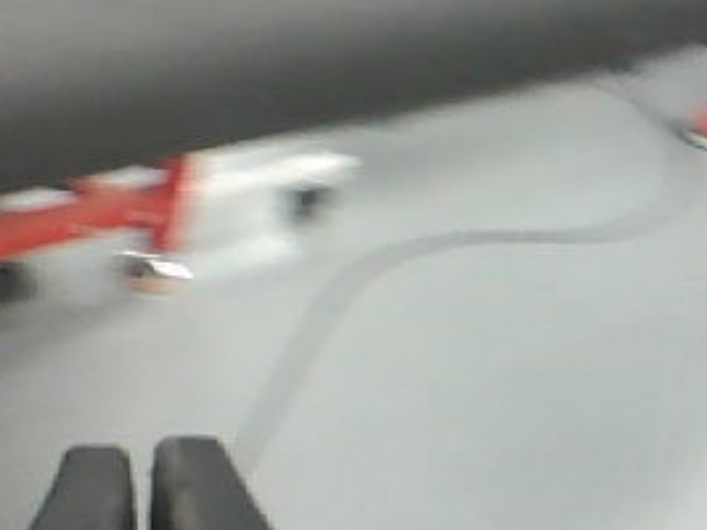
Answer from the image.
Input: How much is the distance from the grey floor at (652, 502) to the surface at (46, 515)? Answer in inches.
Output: It comes to 61.3 inches.
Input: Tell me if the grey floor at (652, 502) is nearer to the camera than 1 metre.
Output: no
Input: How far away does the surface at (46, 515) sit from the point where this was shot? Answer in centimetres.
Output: 11.2 centimetres.
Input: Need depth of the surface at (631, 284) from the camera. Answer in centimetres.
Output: It's about 197.3 centimetres away.
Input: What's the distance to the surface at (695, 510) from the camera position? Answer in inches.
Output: 63.7 inches from the camera.
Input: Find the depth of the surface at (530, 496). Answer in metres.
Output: About 1.557 metres from the camera.
